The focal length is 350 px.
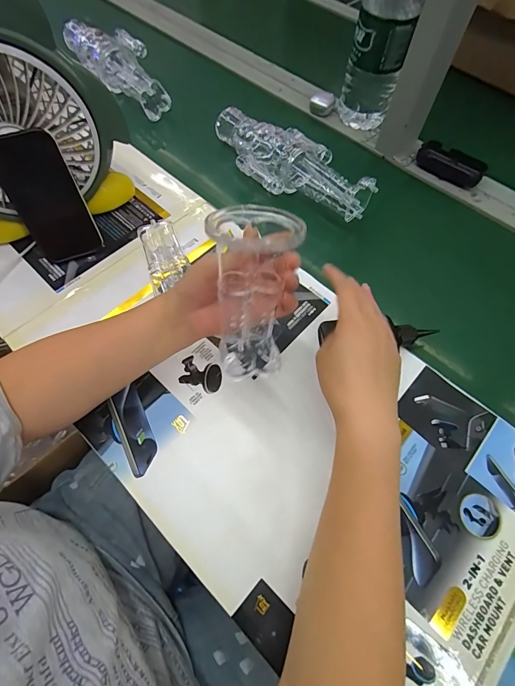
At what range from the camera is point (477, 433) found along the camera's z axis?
1.275ft

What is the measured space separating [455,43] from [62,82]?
20.43 inches

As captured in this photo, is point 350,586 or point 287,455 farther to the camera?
point 287,455

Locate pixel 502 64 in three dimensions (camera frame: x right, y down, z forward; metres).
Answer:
(0.467, -0.532, 0.667)

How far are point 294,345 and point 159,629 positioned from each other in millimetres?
329

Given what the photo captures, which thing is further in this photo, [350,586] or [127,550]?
[127,550]

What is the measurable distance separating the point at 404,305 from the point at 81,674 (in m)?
0.67

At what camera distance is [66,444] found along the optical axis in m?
0.49

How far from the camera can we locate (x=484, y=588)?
12.93 inches

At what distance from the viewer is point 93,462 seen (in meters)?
0.47

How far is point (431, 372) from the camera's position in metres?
0.42

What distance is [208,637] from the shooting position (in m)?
0.42

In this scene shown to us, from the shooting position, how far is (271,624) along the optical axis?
31.0 cm

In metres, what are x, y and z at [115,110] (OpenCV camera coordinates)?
(-0.176, -0.288, 0.432)

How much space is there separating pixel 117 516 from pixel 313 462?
0.860 ft

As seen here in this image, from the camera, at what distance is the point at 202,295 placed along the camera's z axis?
31.2cm

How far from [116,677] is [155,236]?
426 mm

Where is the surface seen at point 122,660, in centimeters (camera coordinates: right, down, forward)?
(-9.7, 23.0, 25.2)

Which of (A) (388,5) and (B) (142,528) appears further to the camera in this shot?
(A) (388,5)

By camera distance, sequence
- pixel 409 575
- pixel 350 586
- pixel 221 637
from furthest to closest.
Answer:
1. pixel 221 637
2. pixel 409 575
3. pixel 350 586

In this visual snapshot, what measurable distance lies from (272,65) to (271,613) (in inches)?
36.61

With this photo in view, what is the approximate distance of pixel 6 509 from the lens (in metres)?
0.30

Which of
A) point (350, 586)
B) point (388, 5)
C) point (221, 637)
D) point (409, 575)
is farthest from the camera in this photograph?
point (388, 5)
